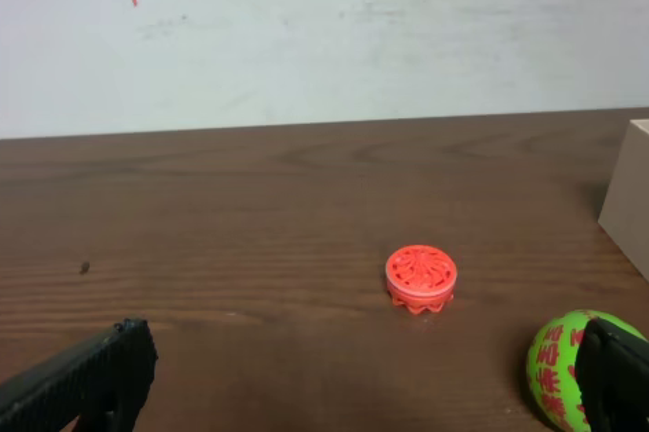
If you sort the green ball and the orange disc by x ascending, which is at index 0, the green ball or the orange disc?
A) the orange disc B) the green ball
A
Would pushing the orange disc toward the green ball send it rightward in this image?
A) no B) yes
B
